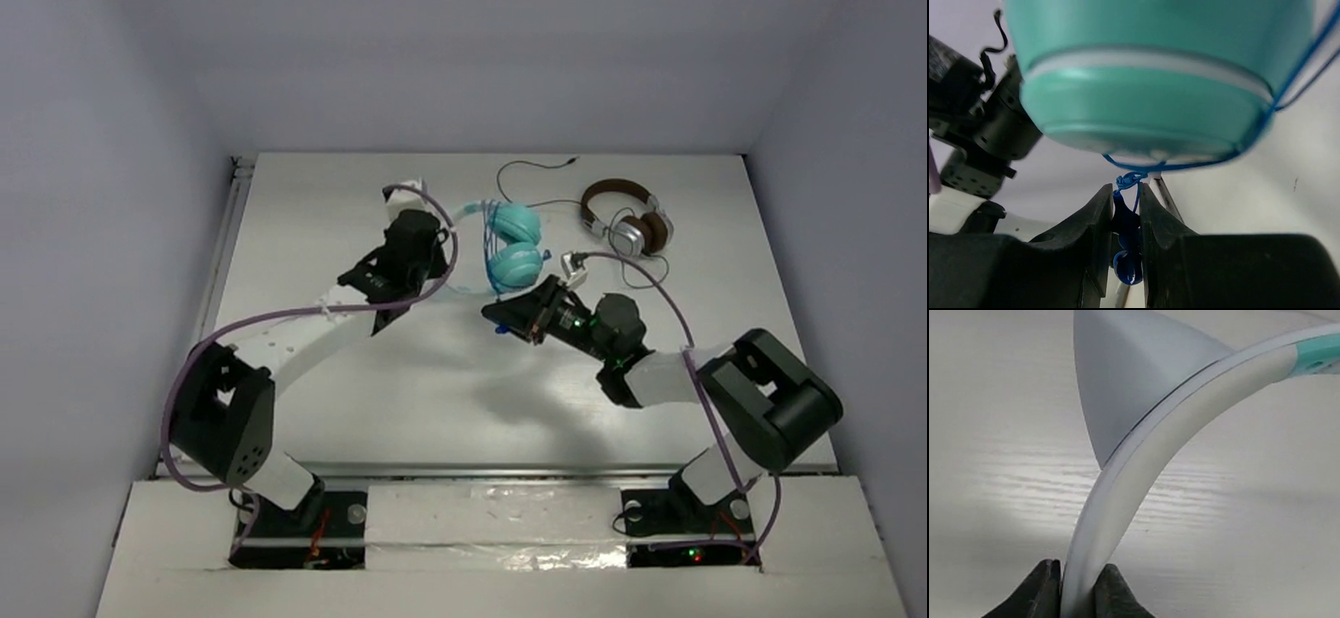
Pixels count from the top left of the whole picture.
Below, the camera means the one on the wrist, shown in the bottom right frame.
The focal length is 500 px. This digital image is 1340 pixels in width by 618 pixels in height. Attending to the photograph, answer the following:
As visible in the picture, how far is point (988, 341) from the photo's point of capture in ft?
1.021

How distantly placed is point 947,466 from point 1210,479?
0.172 m

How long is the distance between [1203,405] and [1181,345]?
0.051 feet

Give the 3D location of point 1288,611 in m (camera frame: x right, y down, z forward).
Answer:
(0.106, 0.102, 0.341)

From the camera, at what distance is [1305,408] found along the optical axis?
38.9 centimetres

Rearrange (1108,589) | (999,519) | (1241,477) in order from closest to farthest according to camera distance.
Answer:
1. (1108,589)
2. (999,519)
3. (1241,477)

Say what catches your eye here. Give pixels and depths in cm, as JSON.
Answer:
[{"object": "pointed cat ear", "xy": [1125, 360], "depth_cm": 12.2}, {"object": "pale headband", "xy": [1125, 467], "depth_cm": 11.8}]

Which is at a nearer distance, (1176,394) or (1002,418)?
(1176,394)

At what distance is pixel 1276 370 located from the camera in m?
0.124

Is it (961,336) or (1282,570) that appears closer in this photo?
(961,336)

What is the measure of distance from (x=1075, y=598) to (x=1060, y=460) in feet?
0.646

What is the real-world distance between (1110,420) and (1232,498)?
23.7 cm

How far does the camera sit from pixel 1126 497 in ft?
0.393

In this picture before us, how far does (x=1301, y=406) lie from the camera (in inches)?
15.25

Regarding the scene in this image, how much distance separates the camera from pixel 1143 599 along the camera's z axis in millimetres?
305

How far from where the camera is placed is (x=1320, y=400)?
1.297ft

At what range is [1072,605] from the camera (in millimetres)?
117

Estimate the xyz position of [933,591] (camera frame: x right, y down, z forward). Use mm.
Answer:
(-112, 71, 262)
